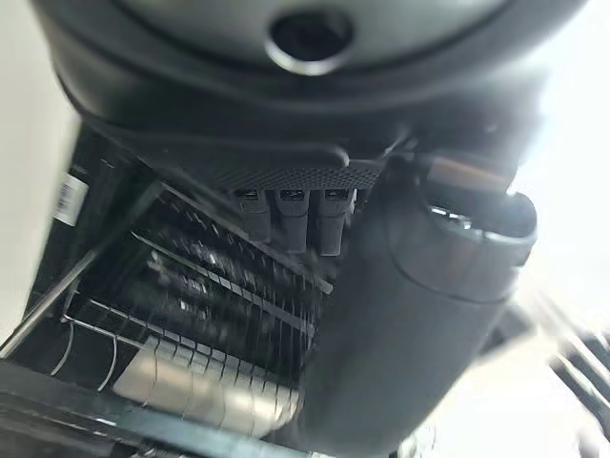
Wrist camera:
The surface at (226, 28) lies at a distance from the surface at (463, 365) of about 83 mm.
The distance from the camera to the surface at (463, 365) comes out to 70 mm.
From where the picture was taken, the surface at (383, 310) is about 65 mm away.
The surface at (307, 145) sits 61 mm from the camera.
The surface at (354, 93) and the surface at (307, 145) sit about 15 mm from each other.
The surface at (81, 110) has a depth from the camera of 56 mm.
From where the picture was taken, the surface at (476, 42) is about 43 mm away.
